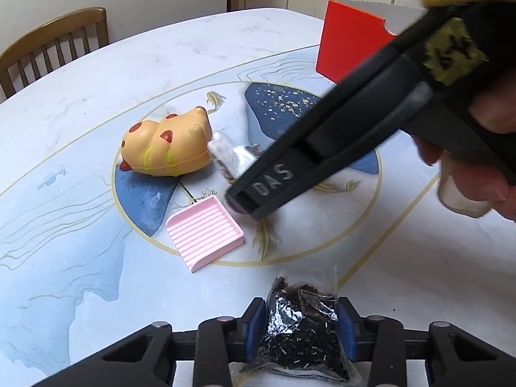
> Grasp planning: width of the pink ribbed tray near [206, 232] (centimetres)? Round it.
Maybe 4 centimetres.
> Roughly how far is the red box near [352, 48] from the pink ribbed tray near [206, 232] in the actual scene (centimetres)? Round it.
Best guess: 27 centimetres.
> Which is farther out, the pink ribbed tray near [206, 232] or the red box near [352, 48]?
The red box is farther.
